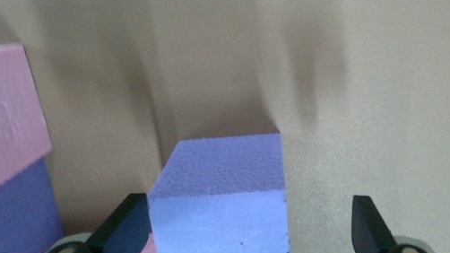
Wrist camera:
> in the picture, is the pink block at (14, 129) down or up relative to the purple block at (218, 196)?
up
> In image coordinates, is the pink block at (14, 129) located right or left of the purple block at (218, 196)?
left
